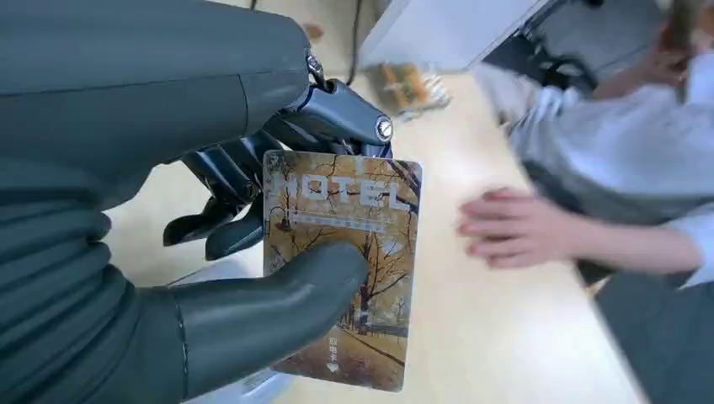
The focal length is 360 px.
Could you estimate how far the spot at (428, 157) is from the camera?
0.378 m
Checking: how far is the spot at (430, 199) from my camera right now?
0.352 m
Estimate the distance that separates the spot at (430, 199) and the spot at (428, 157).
0.052 m
